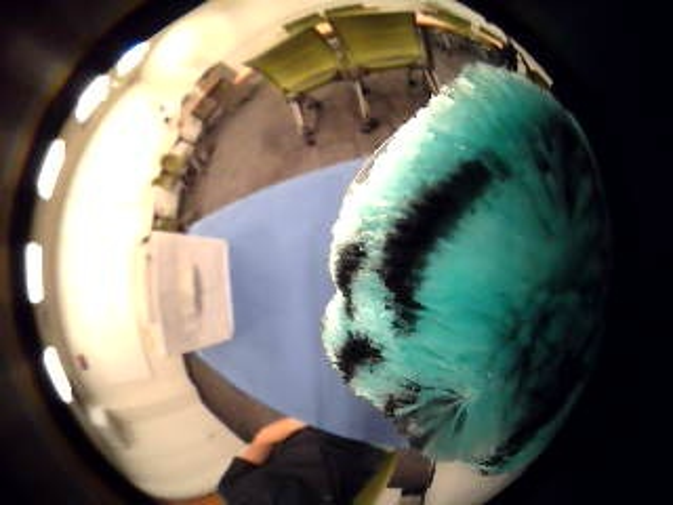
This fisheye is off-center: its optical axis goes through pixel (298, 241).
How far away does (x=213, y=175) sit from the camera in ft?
6.904

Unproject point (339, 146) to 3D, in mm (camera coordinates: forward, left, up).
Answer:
(1092, -302, 716)

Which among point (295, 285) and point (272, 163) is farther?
point (272, 163)

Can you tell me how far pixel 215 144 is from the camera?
2.337 meters

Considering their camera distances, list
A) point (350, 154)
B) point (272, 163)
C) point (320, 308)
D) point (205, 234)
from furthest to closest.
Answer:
point (272, 163) → point (350, 154) → point (205, 234) → point (320, 308)

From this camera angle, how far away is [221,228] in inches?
15.49

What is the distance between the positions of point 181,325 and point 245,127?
2.484m

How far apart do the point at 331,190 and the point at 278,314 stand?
0.221 metres

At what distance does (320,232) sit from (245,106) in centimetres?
304.8

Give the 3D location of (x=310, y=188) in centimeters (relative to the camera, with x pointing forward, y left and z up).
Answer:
(26.2, -1.8, 8.9)

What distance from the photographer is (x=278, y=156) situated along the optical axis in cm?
142.0

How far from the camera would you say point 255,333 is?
287 millimetres

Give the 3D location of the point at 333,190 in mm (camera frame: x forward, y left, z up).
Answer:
(238, -52, 78)

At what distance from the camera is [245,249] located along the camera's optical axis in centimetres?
33.0

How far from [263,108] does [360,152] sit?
1.675 m

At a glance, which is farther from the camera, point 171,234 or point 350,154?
point 350,154

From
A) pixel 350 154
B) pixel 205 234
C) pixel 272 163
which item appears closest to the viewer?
pixel 205 234

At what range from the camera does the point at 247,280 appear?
0.315 meters

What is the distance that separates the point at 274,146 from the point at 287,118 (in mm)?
367

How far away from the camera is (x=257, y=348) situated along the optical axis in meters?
0.281

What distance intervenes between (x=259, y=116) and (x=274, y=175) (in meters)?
1.147

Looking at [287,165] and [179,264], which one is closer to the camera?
[179,264]

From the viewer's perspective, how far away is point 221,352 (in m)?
0.346
